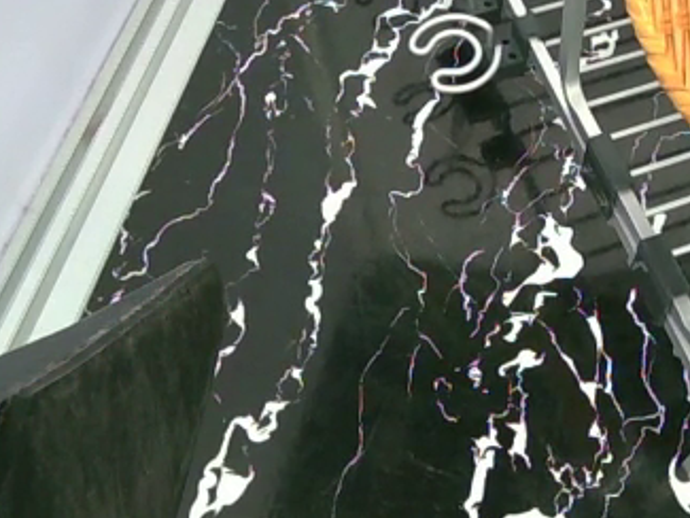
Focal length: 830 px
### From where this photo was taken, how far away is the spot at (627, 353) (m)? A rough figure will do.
~0.40 metres

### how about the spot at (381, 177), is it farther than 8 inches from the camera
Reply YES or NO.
YES

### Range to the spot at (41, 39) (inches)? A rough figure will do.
~21 inches

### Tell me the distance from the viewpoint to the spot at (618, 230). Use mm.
~353 millimetres

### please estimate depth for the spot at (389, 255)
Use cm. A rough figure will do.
~45 centimetres

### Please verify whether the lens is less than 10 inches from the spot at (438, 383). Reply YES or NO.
NO

